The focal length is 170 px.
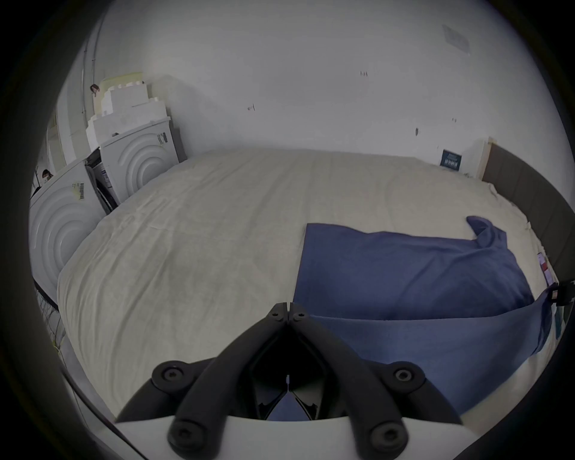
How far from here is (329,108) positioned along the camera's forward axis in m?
0.750

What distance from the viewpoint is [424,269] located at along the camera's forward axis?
0.735 feet

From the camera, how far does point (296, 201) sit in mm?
404

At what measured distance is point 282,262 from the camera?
0.268 m

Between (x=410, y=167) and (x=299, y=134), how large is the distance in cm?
62.6

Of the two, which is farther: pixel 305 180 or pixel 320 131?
pixel 320 131

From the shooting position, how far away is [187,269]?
26.5cm

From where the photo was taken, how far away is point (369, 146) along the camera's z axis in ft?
2.707

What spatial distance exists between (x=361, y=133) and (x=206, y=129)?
1004mm

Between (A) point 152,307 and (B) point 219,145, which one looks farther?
(B) point 219,145

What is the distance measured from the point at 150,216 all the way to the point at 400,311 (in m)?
0.640

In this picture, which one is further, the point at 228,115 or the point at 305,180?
the point at 228,115

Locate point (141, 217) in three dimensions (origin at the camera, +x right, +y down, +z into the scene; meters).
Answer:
(-0.469, -0.040, 0.412)

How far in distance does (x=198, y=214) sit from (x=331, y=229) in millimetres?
320

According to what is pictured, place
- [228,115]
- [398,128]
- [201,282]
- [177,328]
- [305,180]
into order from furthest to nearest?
[228,115], [398,128], [305,180], [201,282], [177,328]

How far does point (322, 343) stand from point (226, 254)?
10.08 inches

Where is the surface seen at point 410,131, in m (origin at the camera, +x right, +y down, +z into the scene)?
(0.695, -0.565, 0.692)

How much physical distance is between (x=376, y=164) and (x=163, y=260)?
80.0cm

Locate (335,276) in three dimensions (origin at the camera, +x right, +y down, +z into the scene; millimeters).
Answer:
(70, 69, 239)

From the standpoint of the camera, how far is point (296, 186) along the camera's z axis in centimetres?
47.0

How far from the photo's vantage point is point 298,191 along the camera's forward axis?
44.3 cm

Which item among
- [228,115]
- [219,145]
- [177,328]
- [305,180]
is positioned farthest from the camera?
[219,145]

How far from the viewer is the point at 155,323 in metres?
0.183
